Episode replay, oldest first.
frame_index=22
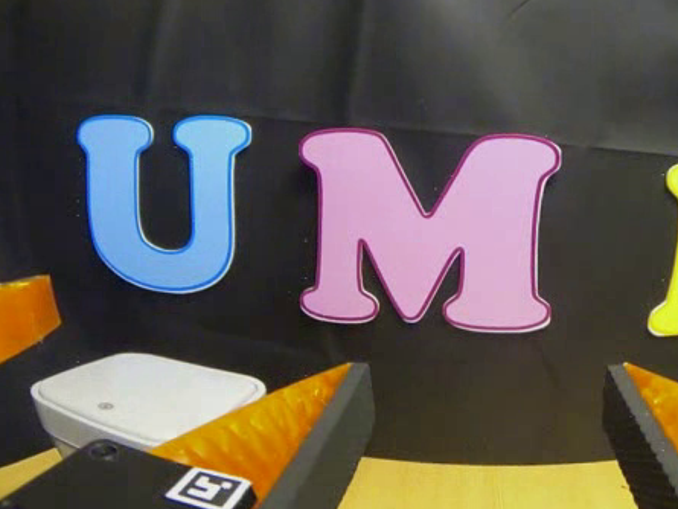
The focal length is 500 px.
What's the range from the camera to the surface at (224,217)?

approx. 27.4 inches

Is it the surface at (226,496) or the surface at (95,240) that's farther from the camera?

the surface at (95,240)

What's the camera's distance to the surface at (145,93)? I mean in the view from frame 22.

approx. 27.2 inches

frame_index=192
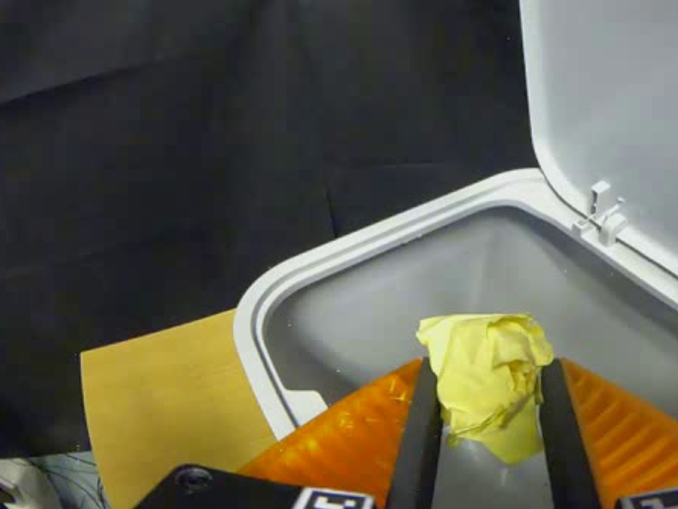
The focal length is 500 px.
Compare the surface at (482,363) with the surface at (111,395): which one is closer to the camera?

the surface at (482,363)

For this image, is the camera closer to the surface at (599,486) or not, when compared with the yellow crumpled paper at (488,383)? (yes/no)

yes

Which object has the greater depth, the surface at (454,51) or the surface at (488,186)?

the surface at (454,51)

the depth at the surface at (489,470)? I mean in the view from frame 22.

approx. 29.3 inches

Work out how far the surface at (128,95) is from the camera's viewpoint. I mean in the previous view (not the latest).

approx. 27.3 inches

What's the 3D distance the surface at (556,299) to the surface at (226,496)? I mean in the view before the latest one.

approx. 24.6 inches

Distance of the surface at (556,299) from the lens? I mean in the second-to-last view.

approx. 24.4 inches

